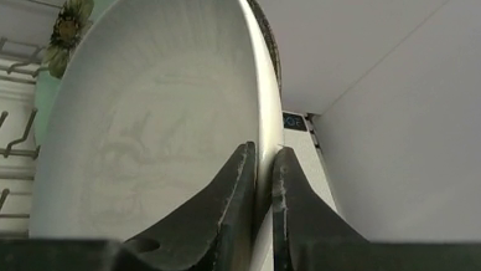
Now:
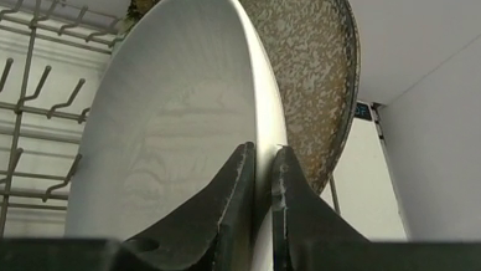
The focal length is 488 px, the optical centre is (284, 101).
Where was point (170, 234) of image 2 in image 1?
on the gripper
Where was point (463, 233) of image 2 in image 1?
[400, 231]
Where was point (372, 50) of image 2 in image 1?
[301, 62]
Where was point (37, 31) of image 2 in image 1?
out of view
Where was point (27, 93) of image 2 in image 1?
out of view
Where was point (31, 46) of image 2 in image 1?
out of view
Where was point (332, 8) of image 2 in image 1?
hidden
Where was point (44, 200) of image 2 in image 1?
out of view
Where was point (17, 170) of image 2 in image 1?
out of view
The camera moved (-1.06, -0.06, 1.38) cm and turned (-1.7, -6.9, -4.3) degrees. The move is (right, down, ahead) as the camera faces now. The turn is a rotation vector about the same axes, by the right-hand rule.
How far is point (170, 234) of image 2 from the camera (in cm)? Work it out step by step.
Same point in image 1: it moves with the camera, so can't triangulate
Depth by eye ≈ 8.0 cm
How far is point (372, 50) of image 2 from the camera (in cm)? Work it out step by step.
Same point in image 1: (301, 62)
Lens distortion: small
With the camera's turn undone = (301, 62) rotated by (1.7, 6.9, 4.3) degrees = (364, 50)
Shift in x = 364 - 372 = -8 px, too small to triangulate
Depth by eye ≈ 72.9 cm
